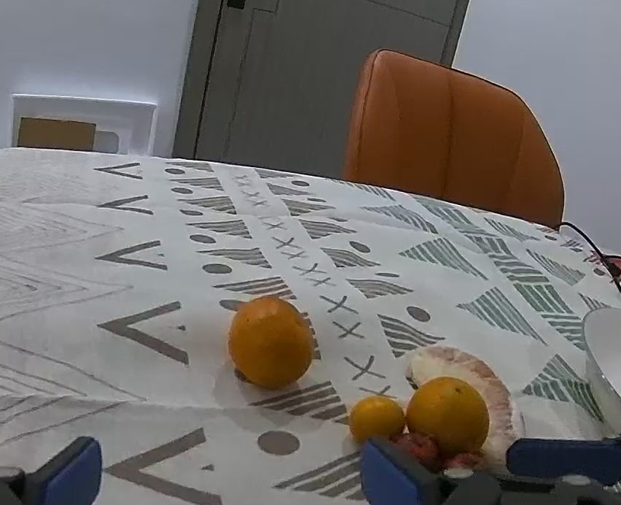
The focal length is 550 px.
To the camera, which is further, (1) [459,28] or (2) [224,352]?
(1) [459,28]

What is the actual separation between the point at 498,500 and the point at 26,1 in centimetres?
173.0

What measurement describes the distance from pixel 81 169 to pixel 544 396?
16.09 inches

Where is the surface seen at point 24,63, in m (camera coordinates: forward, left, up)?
(1.424, 0.845, 0.605)

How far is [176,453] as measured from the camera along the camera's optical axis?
7.73 inches

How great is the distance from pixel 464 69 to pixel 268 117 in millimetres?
699

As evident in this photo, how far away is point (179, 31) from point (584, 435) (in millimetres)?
1583

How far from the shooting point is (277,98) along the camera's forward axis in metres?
1.713

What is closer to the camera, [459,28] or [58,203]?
[58,203]

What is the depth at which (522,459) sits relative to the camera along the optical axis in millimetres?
205

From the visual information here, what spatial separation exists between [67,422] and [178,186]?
292 mm

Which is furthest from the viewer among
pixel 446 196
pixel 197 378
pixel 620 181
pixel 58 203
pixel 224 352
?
pixel 620 181

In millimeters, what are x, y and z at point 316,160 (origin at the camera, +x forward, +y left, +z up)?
(1840, -25, 312)

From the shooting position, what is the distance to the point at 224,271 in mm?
331

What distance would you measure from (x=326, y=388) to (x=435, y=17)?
69.82 inches

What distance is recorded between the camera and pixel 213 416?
8.73 inches

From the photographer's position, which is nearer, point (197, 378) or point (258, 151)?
point (197, 378)

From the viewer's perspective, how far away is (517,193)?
3.093 ft

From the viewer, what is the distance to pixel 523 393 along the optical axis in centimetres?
29.7

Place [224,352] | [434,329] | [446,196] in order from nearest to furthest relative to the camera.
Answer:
[224,352] < [434,329] < [446,196]

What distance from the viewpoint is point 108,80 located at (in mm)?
1536

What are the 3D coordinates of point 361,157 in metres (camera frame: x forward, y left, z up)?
(0.757, -0.074, 0.133)

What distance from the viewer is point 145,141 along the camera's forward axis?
162.8 cm
